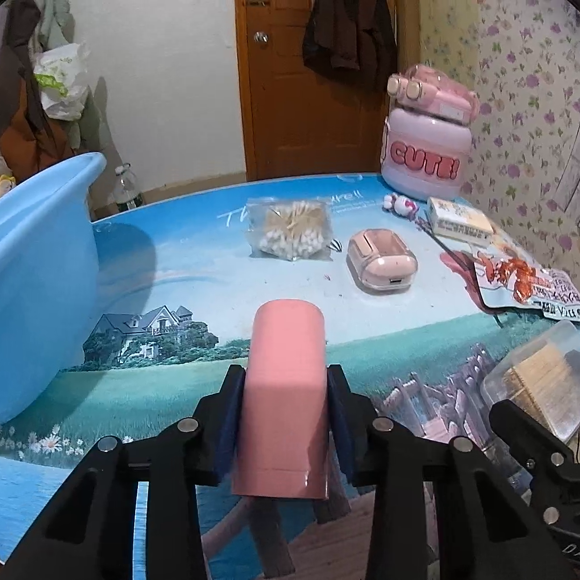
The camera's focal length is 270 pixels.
width of the small pink case near x=282, y=445 in millimeters? Leave out the unit. Answer: 32
